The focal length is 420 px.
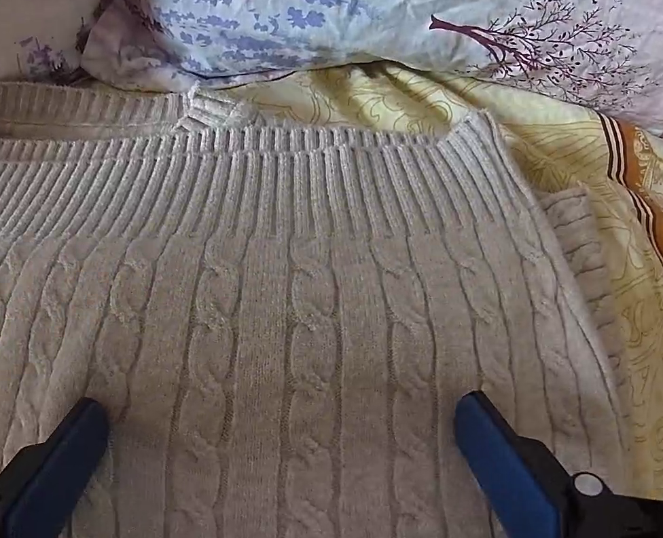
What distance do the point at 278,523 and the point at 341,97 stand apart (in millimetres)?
187

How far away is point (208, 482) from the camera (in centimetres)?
9.3

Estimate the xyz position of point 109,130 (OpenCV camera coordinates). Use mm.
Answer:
(-107, -69, 175)

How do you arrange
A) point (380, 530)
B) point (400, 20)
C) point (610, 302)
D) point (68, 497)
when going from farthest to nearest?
point (400, 20)
point (610, 302)
point (380, 530)
point (68, 497)

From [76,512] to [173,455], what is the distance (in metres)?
0.033

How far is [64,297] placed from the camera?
11.5cm

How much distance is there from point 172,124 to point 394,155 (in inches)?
4.08

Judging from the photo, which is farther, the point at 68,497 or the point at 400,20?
the point at 400,20

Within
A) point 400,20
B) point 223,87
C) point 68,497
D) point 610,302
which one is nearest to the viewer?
point 68,497

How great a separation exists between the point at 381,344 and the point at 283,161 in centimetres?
8.5

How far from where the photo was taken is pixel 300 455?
0.100 m

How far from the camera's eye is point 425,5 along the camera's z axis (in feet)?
0.511

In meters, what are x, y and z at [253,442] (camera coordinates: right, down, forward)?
(-0.019, 0.045, 0.101)

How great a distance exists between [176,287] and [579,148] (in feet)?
0.702

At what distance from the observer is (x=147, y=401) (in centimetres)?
10.3

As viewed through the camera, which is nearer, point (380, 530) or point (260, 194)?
point (380, 530)

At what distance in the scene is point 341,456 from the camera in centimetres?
10.1

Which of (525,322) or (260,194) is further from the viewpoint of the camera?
(260,194)

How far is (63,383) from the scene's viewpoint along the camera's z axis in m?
0.100

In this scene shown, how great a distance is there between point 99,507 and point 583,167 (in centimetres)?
26.0

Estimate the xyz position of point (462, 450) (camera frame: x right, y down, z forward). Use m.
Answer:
(0.036, 0.048, 0.101)

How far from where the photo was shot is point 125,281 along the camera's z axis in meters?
0.122

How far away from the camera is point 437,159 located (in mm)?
170
